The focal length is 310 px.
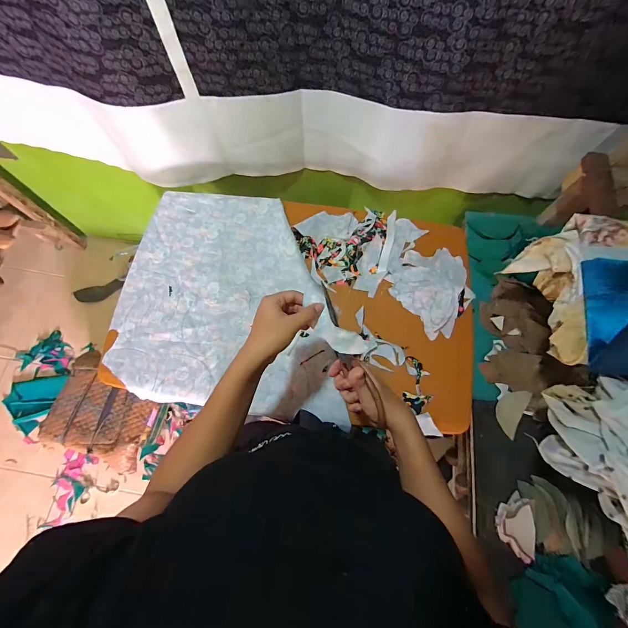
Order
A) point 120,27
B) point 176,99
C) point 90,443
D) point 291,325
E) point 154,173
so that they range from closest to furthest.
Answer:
point 291,325
point 120,27
point 176,99
point 154,173
point 90,443

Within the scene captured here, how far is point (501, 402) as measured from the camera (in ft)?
2.289

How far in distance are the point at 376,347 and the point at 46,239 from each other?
1678mm

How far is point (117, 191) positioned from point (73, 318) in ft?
1.952

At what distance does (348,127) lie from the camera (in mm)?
745

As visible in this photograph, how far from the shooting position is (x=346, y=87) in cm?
64.5

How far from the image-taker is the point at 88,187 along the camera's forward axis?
124.6 centimetres

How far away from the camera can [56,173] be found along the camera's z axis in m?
1.150

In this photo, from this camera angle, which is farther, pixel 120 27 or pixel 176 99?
pixel 176 99

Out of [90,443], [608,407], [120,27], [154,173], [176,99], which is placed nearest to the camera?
[608,407]

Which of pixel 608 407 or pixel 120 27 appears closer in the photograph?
pixel 608 407

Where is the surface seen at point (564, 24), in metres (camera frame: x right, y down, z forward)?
(0.407, -0.470, 0.502)

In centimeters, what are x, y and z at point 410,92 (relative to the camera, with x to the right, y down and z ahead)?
(19.3, -44.1, 61.6)

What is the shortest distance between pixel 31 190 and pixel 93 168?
0.239 meters

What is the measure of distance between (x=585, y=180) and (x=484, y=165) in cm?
21.5

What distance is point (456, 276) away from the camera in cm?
68.0

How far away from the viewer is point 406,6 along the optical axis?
49.8 centimetres

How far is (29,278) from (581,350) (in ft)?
6.614

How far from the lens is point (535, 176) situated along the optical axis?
0.787 meters

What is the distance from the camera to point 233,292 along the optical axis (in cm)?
65.8

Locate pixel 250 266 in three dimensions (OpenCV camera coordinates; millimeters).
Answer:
(-141, -106, 687)

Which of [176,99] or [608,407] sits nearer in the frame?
[608,407]

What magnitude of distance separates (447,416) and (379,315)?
237mm
